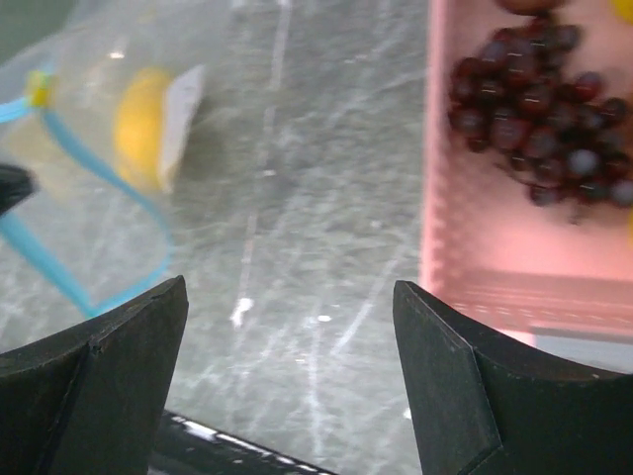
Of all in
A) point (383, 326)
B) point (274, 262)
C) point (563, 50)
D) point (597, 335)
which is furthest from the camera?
point (274, 262)

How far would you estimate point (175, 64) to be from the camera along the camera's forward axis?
433 millimetres

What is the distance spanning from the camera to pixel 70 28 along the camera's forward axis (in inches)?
18.76

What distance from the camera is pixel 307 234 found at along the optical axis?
15.28 inches

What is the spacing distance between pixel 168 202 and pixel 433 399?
1.264 feet

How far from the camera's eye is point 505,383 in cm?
6.6

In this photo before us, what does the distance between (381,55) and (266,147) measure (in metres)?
0.129

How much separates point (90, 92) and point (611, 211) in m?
0.511

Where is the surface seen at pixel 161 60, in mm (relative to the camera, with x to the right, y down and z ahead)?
(-161, -183, 438)

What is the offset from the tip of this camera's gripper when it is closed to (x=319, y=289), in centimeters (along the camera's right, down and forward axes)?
(1.2, 2.8, 23.6)

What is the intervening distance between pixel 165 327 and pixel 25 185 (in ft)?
0.552

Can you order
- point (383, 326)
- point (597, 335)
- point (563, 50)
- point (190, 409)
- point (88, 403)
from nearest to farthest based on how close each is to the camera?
point (88, 403) < point (597, 335) < point (563, 50) < point (383, 326) < point (190, 409)

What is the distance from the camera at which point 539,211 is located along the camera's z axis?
12.85 inches

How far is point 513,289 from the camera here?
1.092ft

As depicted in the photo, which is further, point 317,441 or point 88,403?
point 317,441

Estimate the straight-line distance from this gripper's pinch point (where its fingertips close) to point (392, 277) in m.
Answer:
0.228

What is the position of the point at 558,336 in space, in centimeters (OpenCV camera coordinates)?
(14.0, 5.8, 25.1)

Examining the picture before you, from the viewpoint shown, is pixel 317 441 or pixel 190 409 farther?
pixel 190 409

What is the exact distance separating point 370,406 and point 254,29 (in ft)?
1.183

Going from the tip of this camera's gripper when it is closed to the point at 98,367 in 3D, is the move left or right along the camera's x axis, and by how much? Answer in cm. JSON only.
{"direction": "left", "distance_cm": 3.5}

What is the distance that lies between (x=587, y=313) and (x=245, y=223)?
288 mm

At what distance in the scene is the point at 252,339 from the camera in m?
0.405

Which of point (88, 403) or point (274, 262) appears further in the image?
point (274, 262)

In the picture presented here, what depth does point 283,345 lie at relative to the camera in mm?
395

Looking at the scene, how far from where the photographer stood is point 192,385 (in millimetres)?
427

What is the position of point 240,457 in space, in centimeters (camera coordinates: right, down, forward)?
(-7.3, 21.1, 40.9)

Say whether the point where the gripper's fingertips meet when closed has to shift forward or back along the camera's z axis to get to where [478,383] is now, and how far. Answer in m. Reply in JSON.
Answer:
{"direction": "back", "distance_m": 0.073}
